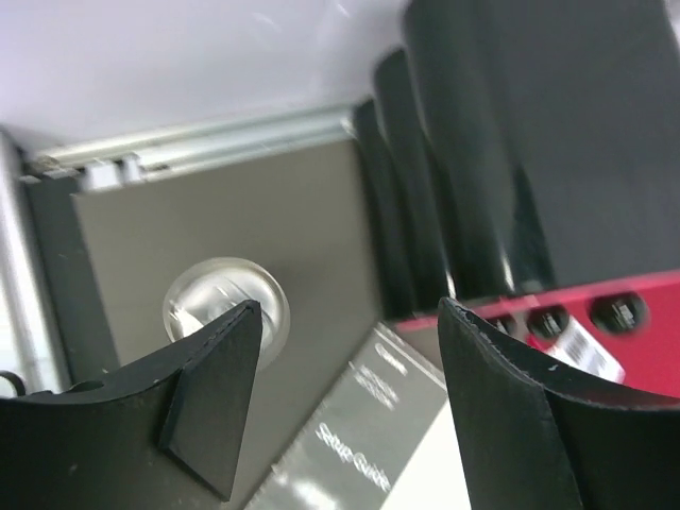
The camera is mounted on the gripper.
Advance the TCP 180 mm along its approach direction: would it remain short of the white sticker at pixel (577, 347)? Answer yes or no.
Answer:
no
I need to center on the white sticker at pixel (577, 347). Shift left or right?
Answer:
right
